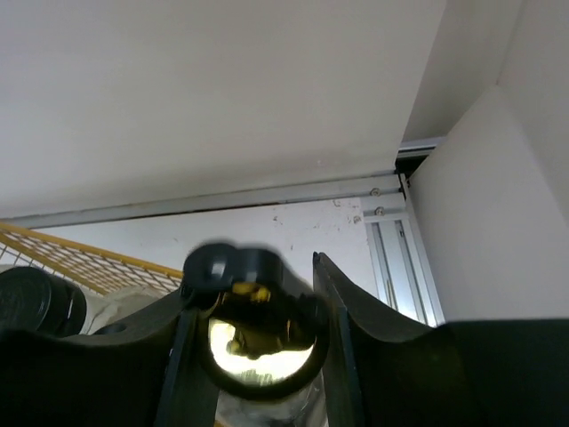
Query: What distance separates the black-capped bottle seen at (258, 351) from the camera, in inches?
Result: 4.0 in
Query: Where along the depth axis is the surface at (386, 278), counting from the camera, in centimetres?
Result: 43.1 cm
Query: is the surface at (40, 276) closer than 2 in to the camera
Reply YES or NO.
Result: NO
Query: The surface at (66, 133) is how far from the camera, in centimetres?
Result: 37.3 cm
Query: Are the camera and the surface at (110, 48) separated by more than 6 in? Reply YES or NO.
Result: YES
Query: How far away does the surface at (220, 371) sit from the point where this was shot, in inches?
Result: 3.9 in
